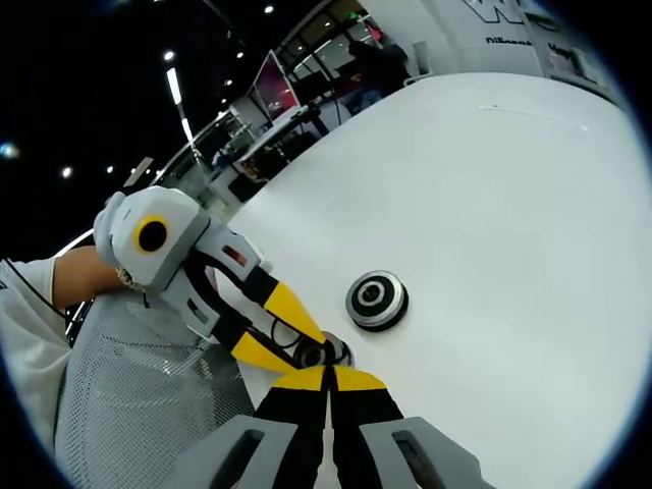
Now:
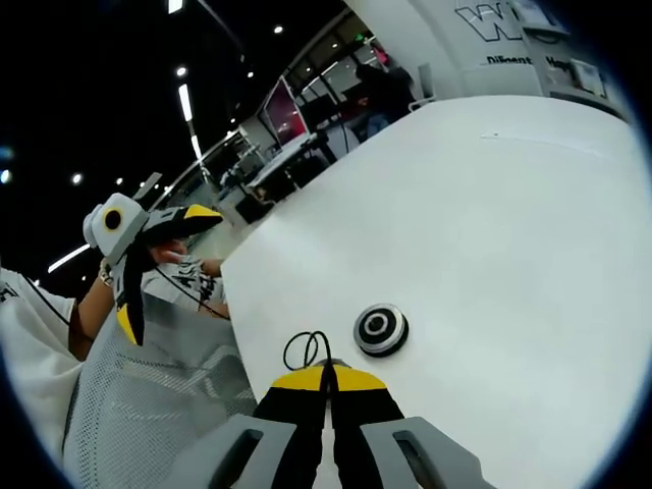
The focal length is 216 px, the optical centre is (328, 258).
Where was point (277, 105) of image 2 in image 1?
[268, 82]
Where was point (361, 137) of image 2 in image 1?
[354, 112]
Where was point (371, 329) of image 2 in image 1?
[365, 299]
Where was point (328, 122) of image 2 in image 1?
[321, 99]
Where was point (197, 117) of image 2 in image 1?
[186, 100]
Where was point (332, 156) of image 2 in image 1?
[324, 129]
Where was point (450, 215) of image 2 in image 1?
[448, 183]
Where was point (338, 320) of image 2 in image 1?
[331, 292]
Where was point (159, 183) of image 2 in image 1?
[150, 168]
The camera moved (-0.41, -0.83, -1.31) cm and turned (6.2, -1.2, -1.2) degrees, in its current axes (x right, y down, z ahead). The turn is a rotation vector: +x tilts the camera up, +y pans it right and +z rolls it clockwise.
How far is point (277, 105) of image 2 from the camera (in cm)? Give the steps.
Match in image 1: (268, 82)
Lens distortion: too large to triangulate
Estimated depth ≈ 62.7 cm
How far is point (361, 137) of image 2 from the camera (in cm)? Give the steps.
Match in image 1: (354, 112)
Lens distortion: too large to triangulate
Estimated depth ≈ 176.6 cm
